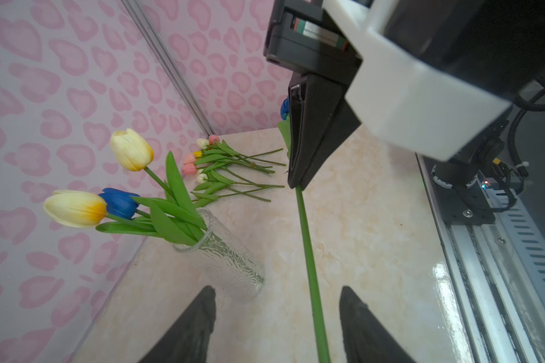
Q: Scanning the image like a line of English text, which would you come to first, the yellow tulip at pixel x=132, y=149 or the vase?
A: the yellow tulip
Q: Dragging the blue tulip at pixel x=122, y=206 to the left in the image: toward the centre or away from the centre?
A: away from the centre
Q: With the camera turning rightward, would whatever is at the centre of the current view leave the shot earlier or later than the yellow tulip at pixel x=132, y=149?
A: later
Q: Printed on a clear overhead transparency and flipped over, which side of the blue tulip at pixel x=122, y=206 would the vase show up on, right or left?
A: left
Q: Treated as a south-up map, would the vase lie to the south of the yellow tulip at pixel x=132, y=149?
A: no
